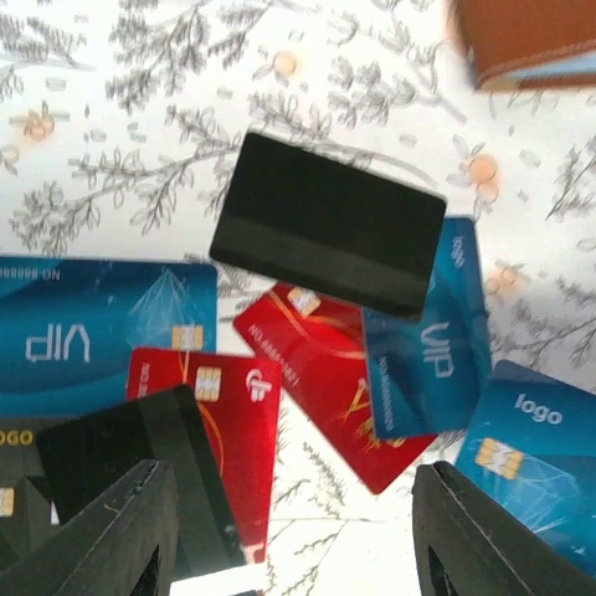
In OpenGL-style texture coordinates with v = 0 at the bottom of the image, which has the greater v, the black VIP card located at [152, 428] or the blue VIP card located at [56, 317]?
The blue VIP card

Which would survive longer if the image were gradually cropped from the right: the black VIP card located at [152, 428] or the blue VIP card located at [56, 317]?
The blue VIP card

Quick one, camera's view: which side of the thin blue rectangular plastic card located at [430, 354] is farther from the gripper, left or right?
Right

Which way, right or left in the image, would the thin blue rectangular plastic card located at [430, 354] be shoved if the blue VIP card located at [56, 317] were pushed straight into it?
Right

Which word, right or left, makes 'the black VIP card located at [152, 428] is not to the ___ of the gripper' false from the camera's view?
Left

